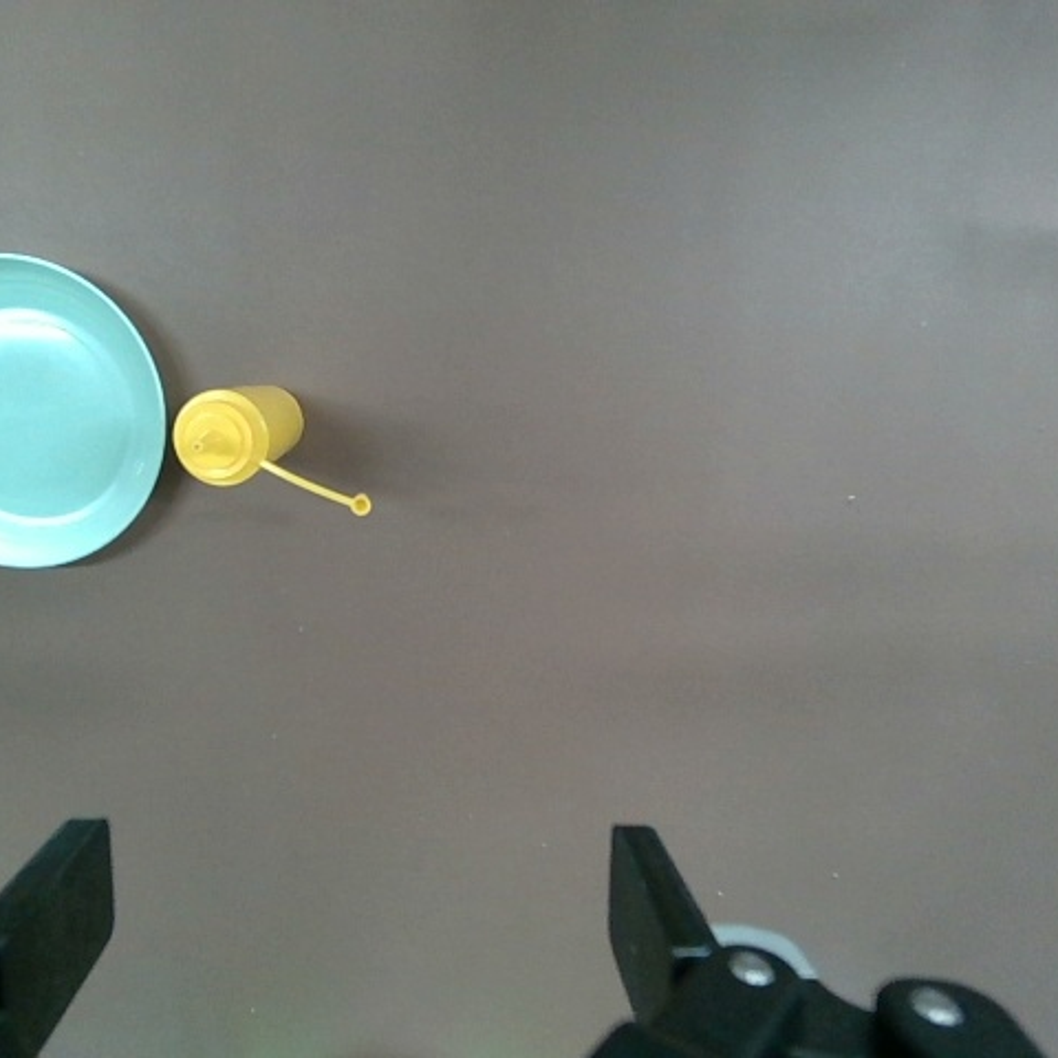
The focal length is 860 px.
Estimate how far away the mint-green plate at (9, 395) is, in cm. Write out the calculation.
Physical size ≈ 19.6 cm
Edge pixels: (11, 256), (11, 565)
Size in pixels = 565 - 256 = 309 px
Depth = focal length · physical size / size in pixels = 860 · 19.6 / 309 = 54.6 cm
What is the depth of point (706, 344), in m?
0.54
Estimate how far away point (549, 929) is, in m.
0.63
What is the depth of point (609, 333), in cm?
54.3
